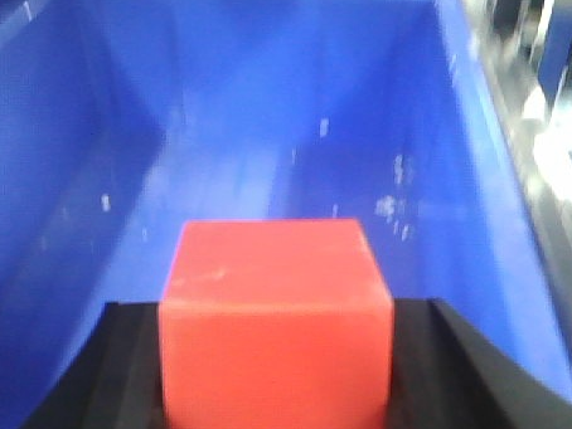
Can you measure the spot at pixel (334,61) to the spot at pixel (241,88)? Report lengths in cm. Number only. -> 9.4
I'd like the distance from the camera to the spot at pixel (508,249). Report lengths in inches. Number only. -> 11.1
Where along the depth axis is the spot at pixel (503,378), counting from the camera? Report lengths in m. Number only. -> 0.087
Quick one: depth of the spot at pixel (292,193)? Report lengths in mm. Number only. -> 574
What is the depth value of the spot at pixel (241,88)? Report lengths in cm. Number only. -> 59.5
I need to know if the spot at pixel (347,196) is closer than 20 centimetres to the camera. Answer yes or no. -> no
